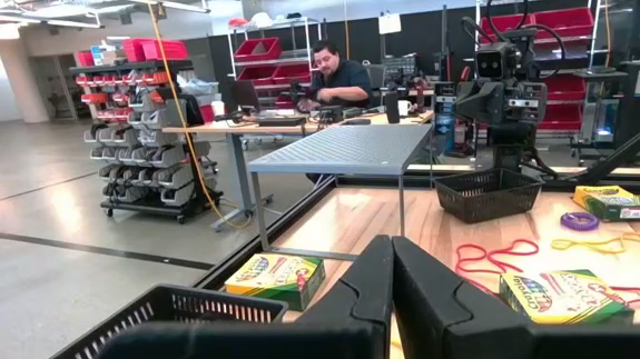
The box near (278, 277) lies roughly three hundred thirty-three millimetres from the fingertips.
